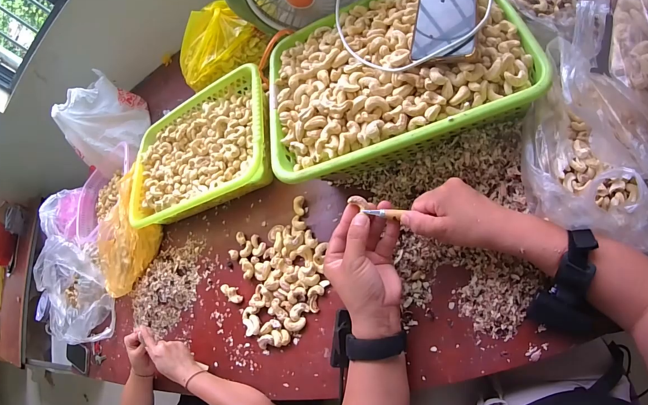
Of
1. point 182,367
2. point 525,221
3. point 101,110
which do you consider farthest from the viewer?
point 101,110

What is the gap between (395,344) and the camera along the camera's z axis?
1.037 feet

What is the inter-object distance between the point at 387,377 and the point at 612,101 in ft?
1.29

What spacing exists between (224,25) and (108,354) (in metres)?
0.78

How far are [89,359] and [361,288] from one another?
2.557ft

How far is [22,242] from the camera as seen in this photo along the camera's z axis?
1404 mm

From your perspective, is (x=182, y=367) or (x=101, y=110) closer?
(x=182, y=367)

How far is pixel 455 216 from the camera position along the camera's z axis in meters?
0.30

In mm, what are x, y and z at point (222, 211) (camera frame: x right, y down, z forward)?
(-175, 16, 579)

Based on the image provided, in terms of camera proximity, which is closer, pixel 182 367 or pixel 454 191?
pixel 454 191

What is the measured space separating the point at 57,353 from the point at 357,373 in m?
1.81

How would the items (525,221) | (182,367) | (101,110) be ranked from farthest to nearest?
(101,110) > (182,367) > (525,221)

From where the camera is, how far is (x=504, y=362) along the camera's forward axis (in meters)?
0.30

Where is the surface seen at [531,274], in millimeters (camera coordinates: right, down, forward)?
(222, 79, 313)

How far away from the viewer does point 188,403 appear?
1.818 ft

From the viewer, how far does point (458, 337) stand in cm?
33.6

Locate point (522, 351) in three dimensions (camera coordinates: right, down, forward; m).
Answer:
(0.211, 0.160, 0.296)

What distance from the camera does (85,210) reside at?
801 mm

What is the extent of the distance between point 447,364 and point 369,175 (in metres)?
0.26

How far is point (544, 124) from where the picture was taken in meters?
0.31

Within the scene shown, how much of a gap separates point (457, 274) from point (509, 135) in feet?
0.55

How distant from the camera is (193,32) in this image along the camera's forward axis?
0.65 metres
